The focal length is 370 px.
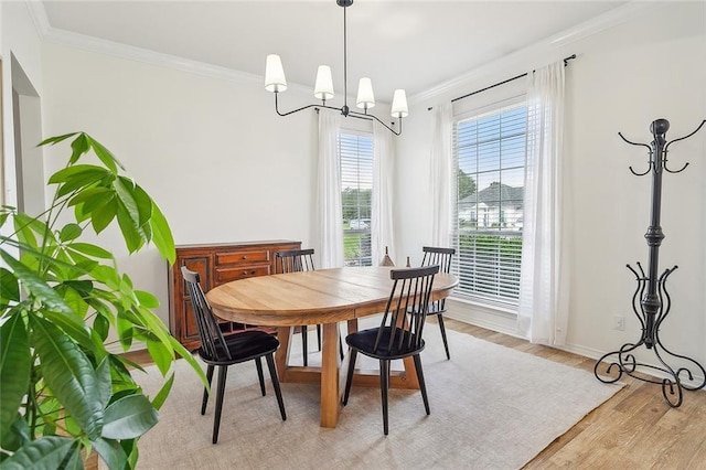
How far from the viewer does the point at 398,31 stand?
3.07 metres

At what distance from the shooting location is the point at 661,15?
2652mm

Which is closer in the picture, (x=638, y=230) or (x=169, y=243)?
(x=169, y=243)

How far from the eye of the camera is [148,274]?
3.48m

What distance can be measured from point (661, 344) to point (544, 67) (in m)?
2.40

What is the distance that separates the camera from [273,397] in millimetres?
2461

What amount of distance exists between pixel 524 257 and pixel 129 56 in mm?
4045

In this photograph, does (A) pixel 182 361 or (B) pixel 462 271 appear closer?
(A) pixel 182 361

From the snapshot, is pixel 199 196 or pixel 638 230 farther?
pixel 199 196

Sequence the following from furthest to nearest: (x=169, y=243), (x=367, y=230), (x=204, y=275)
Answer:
(x=367, y=230)
(x=204, y=275)
(x=169, y=243)

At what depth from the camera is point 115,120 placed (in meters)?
3.32

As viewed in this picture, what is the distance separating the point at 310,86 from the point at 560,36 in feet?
8.34

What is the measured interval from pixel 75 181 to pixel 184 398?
7.20 ft

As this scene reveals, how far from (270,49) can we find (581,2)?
2.51 metres

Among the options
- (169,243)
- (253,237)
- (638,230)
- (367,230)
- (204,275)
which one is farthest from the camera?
(367,230)

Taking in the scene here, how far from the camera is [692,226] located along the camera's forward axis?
255cm

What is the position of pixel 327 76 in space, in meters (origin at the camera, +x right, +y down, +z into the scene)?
(-0.17, -1.03, 2.42)

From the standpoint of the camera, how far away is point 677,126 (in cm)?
260

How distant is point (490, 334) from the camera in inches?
147

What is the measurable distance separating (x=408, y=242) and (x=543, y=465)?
3.36 metres

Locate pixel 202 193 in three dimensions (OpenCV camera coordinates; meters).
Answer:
(-1.52, -0.42, 3.75)

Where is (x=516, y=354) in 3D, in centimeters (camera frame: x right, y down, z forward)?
(139, 102, 316)

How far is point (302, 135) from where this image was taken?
435 cm
